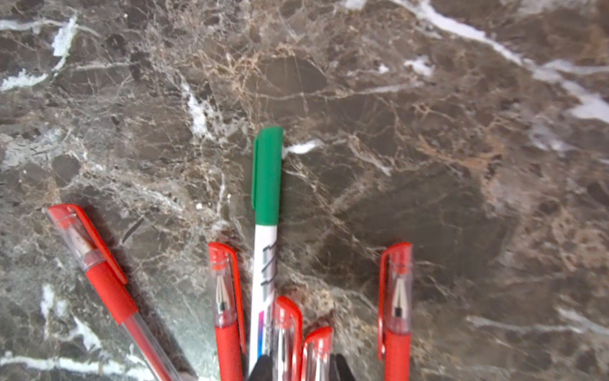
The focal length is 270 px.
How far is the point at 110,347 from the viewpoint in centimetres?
14.3

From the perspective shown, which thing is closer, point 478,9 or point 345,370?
point 345,370

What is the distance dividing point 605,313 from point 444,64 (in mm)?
123

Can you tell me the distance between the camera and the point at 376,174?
129 millimetres

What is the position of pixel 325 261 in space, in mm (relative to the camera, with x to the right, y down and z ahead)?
(10, 32, 132)

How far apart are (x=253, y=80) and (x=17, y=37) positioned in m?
0.135

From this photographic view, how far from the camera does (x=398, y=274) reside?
12.0cm

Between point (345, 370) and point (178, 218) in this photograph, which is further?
point (178, 218)

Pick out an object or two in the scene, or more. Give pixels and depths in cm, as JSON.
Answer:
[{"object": "green cap", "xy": [267, 173], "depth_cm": 12.4}]

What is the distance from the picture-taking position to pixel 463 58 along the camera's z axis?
12.5 cm

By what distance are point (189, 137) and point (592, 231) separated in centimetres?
18.8

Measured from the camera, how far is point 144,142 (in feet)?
0.459

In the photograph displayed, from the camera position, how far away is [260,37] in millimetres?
133

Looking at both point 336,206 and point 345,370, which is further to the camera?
point 336,206

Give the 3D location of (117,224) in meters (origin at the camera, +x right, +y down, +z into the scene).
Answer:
(-0.098, 0.017, 0.142)

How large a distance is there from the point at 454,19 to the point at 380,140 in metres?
0.060

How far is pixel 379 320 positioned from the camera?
125 mm

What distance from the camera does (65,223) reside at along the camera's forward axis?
0.445 feet
